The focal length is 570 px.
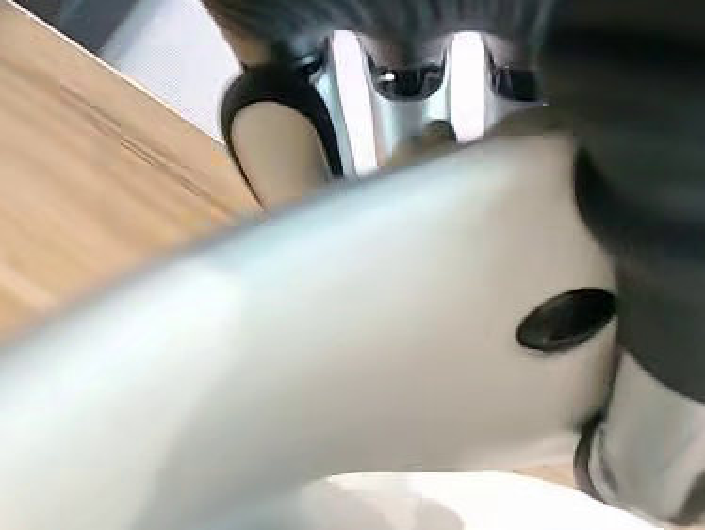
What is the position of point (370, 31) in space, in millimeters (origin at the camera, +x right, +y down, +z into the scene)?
(3, -30, 80)

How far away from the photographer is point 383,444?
8.9 centimetres

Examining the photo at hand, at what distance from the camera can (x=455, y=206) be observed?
0.208ft

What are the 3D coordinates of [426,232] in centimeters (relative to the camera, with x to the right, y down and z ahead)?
(0.8, -0.4, 6.4)

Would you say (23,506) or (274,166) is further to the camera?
(274,166)

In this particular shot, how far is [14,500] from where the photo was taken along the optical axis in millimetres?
64

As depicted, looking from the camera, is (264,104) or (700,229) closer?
(700,229)

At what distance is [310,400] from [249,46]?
0.050m

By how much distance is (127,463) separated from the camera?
0.231ft

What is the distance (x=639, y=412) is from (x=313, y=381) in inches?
1.71

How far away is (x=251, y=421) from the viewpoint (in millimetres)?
78

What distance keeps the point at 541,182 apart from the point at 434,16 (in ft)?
0.088

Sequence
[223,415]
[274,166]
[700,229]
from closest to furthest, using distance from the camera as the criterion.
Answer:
[700,229], [223,415], [274,166]

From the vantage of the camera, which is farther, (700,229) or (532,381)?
(532,381)

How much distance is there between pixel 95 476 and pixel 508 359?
0.053m

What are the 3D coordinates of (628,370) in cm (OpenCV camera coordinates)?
(3.6, 1.3, 6.9)

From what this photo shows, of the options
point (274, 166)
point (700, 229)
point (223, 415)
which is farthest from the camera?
point (274, 166)

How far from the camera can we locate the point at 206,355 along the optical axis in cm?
6.8

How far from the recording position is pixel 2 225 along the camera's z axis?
174mm

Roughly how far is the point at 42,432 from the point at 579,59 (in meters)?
0.067

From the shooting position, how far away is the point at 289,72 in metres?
0.091

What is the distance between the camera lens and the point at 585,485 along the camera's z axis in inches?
3.60

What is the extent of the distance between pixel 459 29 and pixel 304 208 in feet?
0.105
